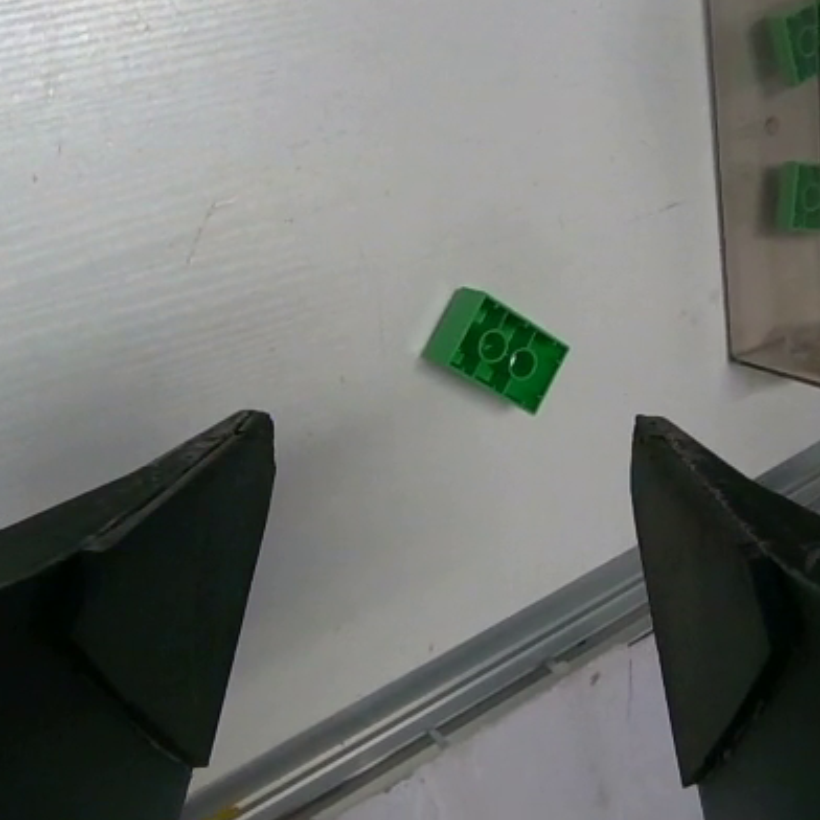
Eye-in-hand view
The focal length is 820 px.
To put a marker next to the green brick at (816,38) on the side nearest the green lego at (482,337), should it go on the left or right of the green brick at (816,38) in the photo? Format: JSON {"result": "left"}
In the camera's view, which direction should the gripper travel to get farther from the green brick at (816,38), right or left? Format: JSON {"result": "left"}
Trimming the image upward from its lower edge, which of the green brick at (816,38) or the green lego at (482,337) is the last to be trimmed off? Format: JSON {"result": "the green brick"}
